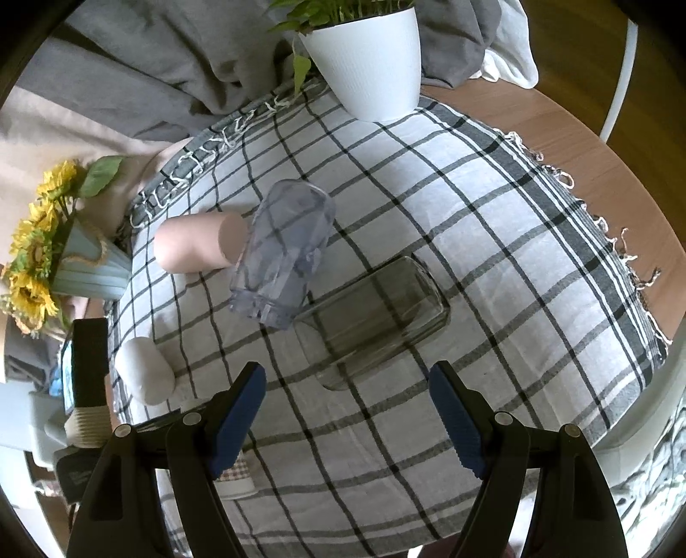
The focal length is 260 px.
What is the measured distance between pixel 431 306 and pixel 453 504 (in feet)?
0.551

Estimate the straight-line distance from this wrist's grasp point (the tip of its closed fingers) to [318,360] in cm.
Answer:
9.6

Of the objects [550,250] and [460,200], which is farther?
[460,200]

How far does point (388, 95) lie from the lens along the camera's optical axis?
24.9cm

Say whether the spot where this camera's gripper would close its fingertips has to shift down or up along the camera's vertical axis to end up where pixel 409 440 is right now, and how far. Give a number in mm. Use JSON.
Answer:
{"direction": "down", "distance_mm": 76}

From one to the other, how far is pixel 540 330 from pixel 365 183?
221 mm

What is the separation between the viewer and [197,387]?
250 millimetres

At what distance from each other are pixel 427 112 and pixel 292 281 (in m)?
0.279

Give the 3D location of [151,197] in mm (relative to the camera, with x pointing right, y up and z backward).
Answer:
(-369, 184, -375)

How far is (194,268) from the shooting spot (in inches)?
10.40

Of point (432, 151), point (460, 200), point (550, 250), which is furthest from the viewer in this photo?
point (432, 151)

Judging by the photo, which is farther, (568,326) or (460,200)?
(460,200)

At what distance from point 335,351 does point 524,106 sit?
42.2 centimetres

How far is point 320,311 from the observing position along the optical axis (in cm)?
23.3

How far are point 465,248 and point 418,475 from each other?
0.192m

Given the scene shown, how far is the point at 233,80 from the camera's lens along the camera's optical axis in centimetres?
28.6

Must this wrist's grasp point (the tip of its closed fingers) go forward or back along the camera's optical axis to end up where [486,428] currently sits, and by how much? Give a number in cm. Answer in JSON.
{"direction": "back", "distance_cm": 6.3}

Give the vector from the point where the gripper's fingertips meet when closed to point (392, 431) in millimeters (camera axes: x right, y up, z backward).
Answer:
(35, -70, -55)

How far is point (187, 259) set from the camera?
249 mm

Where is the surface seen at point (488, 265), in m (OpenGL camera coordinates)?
(0.119, 0.024, -0.200)

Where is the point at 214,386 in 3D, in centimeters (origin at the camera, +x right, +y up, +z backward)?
(-14.0, -9.7, -24.4)

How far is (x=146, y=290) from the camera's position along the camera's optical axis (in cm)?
33.5

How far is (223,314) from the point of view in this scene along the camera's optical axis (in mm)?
265

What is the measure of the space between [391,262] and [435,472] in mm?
180

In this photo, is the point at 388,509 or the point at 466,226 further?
the point at 466,226

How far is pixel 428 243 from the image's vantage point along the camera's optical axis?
222 mm

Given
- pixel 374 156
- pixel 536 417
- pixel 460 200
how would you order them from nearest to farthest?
pixel 536 417 → pixel 460 200 → pixel 374 156
